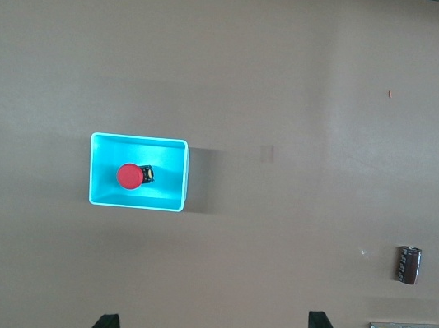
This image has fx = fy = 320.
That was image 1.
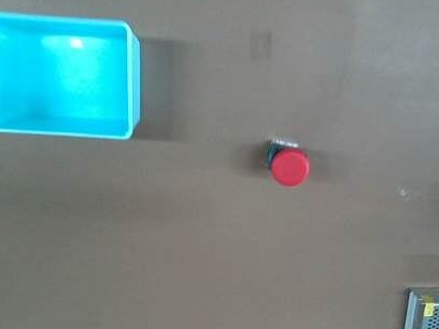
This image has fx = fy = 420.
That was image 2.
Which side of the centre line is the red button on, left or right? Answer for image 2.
Right.
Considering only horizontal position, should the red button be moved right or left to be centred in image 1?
Right.
